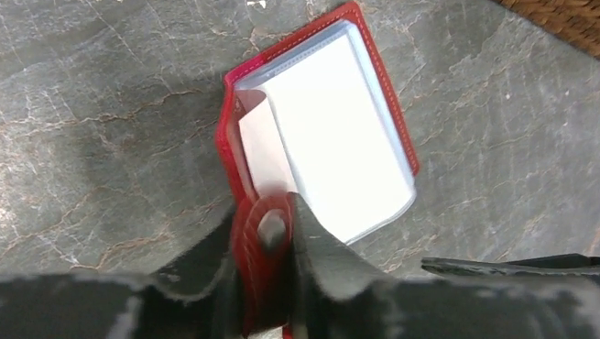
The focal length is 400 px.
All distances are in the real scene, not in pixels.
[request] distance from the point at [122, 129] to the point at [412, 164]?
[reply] Roughly 16.1 cm.
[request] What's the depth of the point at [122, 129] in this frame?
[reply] Approximately 15.3 cm.
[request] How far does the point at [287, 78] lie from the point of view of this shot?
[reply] Approximately 17.2 cm.
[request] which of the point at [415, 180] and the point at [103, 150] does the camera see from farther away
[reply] I think the point at [415, 180].
